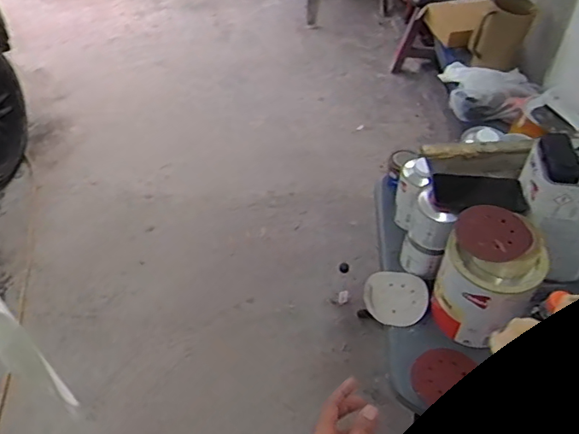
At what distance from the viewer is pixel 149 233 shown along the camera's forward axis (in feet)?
7.034

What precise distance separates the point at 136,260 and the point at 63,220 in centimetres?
32.7

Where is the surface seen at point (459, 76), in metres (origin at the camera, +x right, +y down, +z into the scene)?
(0.603, -0.497, 1.925)

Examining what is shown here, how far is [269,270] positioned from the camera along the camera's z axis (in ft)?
6.608

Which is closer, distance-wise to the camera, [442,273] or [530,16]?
[442,273]

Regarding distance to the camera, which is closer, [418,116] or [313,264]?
[313,264]

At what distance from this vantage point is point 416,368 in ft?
3.362

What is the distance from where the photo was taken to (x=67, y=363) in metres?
1.792

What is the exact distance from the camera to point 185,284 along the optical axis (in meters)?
2.038

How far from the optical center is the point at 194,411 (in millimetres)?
1694

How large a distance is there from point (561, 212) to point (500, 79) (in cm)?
102.8

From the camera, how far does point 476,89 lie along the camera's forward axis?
1.852 metres

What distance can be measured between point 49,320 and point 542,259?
1728 mm

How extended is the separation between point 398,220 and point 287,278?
2.691 ft

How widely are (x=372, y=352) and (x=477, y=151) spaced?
855 mm

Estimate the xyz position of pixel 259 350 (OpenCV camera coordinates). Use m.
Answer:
(-0.099, 0.436, 1.776)

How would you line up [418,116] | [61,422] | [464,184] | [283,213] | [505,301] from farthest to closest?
[418,116], [283,213], [61,422], [464,184], [505,301]

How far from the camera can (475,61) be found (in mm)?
2024

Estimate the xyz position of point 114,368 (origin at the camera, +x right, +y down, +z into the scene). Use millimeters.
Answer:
(-563, 489, 1754)

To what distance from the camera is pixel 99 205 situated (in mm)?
2168

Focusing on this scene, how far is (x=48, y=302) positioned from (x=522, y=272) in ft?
5.582

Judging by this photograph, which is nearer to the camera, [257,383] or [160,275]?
[257,383]

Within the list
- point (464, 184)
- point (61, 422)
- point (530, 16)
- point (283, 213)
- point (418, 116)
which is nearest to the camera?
point (464, 184)
